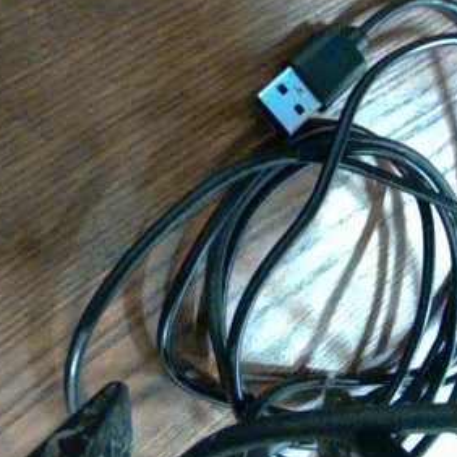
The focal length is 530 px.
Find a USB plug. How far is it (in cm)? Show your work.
Location: (323, 72)
Edge pixels: (292, 60), (334, 101)
Span in pixels = sqrt((334 - 292)^2 + (101 - 60)^2) = 59 px
Physical span ≈ 1.5 cm
Depth = focal length * physical span / span in pixels = 530 * 1.5 / 59 = 13.5 cm
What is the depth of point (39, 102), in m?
0.10
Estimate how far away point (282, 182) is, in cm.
13.4
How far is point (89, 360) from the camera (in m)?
0.12
